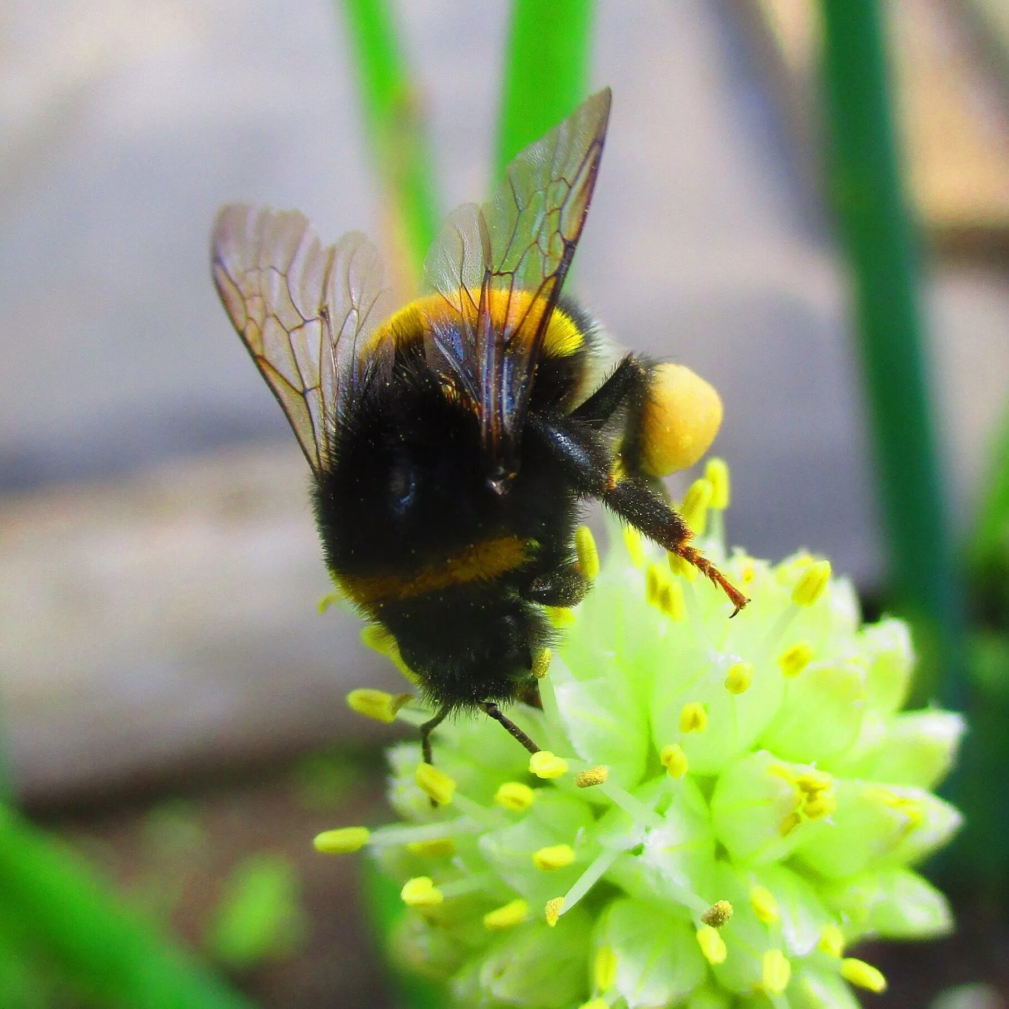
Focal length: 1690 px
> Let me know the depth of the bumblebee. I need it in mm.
48 mm
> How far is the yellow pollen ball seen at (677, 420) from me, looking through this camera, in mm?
54 mm
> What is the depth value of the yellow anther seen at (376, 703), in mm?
55 mm
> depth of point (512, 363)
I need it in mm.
48 mm
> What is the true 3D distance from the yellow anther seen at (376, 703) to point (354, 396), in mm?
11 mm
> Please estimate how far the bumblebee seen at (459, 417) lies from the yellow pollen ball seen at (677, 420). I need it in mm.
9 mm
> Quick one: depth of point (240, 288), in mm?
54 mm
